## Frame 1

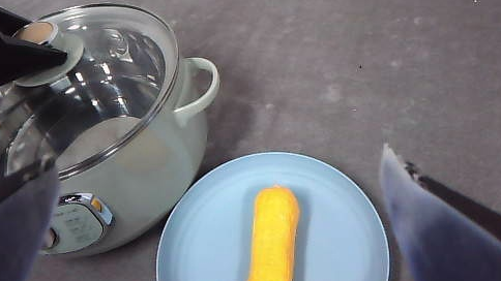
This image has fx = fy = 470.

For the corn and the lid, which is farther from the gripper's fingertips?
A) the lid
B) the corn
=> A
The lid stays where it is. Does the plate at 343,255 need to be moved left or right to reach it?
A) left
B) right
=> A
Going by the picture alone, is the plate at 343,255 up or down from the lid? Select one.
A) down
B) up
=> A
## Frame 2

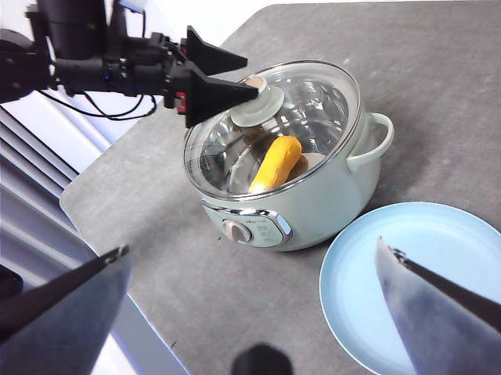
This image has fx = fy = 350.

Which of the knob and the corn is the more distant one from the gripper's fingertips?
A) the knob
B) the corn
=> B
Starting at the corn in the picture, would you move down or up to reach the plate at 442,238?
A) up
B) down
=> B
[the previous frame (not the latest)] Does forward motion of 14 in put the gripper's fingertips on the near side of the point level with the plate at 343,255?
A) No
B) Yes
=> A
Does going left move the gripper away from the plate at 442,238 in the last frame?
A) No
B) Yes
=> B
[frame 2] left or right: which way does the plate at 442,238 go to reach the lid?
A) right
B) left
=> B
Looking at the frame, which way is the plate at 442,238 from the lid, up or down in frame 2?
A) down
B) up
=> A
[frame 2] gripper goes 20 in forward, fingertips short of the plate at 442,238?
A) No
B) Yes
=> A
